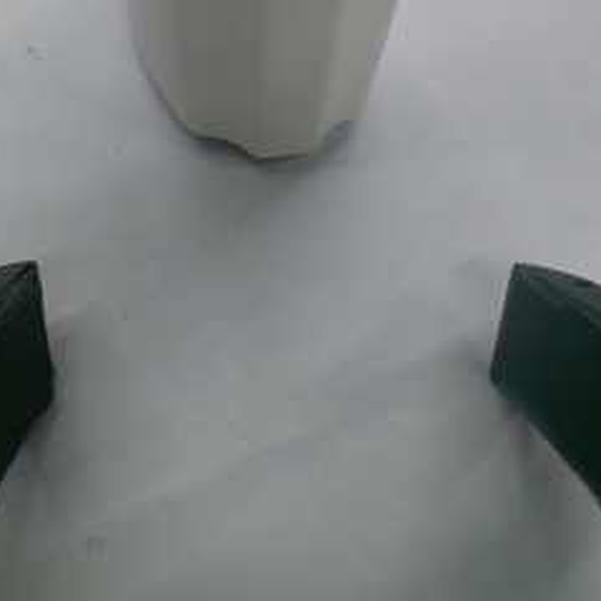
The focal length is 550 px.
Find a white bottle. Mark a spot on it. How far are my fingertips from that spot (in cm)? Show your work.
Where the fingertips would meet: at (286, 310), depth: about 11.2 cm
White bottle: at (261, 66), depth: about 9.6 cm
Forward = object depth - fingertip depth = 9.6 - 11.2 = -1.6 cm
Right of the fingertips: about -0.6 cm
Down from the fingertips: about -4.3 cm
Distance = sqrt(forward^2 + right^2 + down^2) = sqrt((-1.6)^2 + (-0.6)^2 + (-4.3)^2) = 4.6 cm
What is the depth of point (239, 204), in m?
0.12
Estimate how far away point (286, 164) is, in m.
0.12
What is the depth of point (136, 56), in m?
0.13
